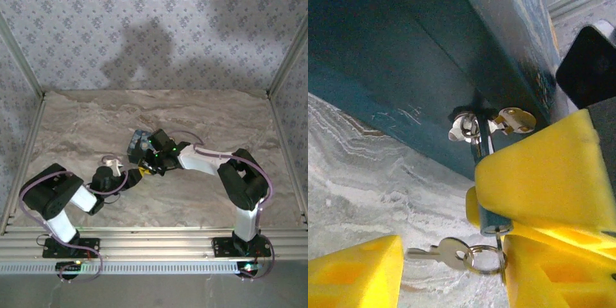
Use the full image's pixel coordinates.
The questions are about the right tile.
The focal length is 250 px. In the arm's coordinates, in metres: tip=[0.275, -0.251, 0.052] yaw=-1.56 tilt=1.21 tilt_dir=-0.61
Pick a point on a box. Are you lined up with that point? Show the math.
Box: pixel (369, 58)
Where the gripper would land if lowered vertically: (452, 249)
Error right in the picture ≈ -0.047 m
Error up in the picture ≈ 0.055 m
Picture right, in the arm's axes = (cos(yaw), sin(yaw)) = (cos(-1.56), sin(-1.56)) = (0.011, -1.000)
Picture up, in the arm's axes = (-sin(yaw), cos(yaw)) = (1.000, 0.011)
Move = error right · picture right + error up · picture up = -0.047 · (0.011, -1.000) + 0.055 · (1.000, 0.011) = (0.054, 0.048) m
Goal = tip + move = (0.275, -0.251) + (0.054, 0.048) = (0.329, -0.203) m
Length of the move = √(0.054² + 0.048²) = 0.072 m
Lined up (within 0.02 m)? 0.072 ≥ 0.02, so no
